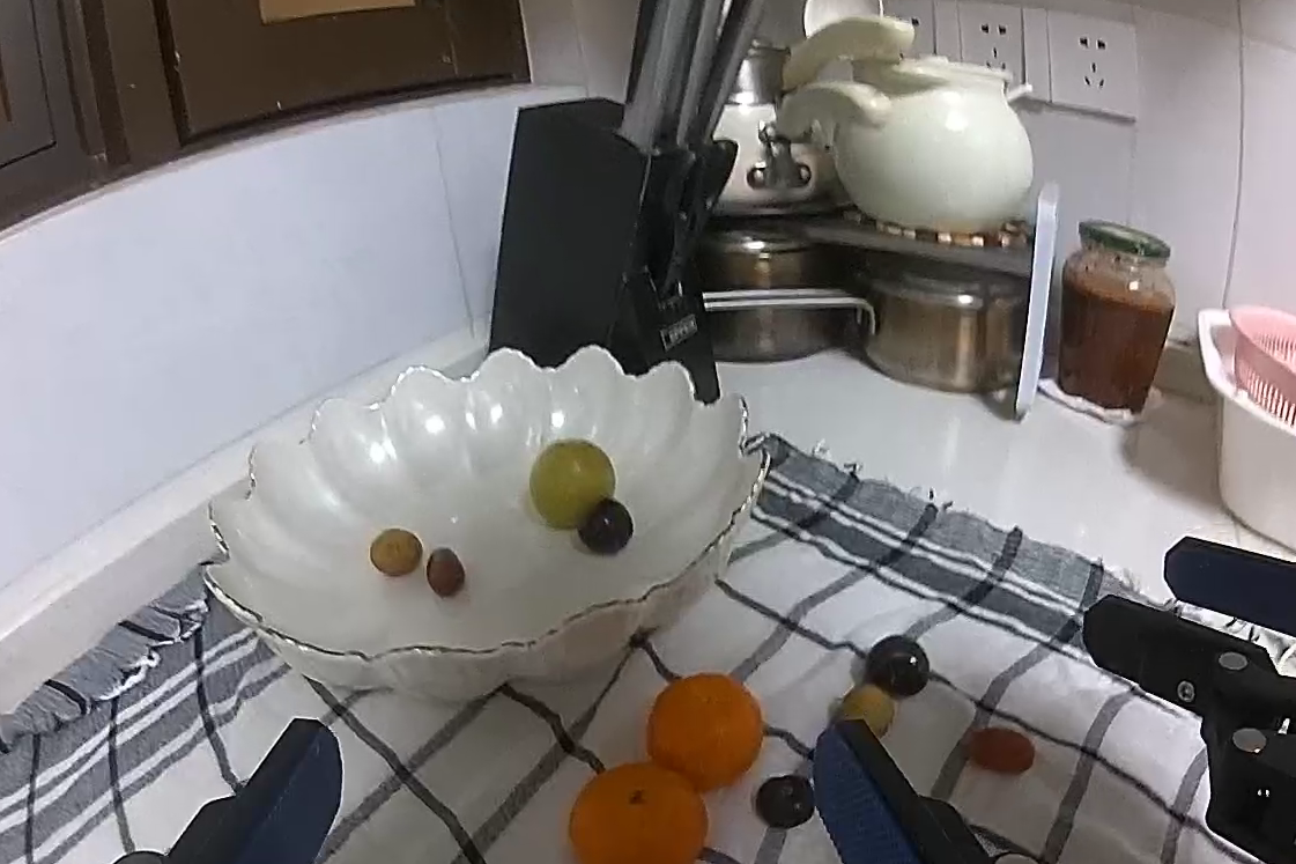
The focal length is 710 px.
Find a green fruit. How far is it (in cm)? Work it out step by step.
Position in the image: (575, 474)
Endpoints: (536, 511), (601, 450)
Size in the image = √((601 - 536)² + (511 - 450)²) = 89 px
Physical size ≈ 4.9 cm
Depth = focal length · physical size / size in the image = 710 · 4.9 / 89 = 39.1 cm
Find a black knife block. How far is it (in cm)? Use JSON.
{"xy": [594, 218], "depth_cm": 41.3}
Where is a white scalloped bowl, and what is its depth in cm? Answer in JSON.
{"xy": [441, 458], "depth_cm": 45.9}
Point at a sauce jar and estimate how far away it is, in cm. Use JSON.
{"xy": [1115, 286], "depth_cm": 40.7}
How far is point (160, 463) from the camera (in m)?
0.40
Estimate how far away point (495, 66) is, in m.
0.57
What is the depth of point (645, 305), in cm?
44.7
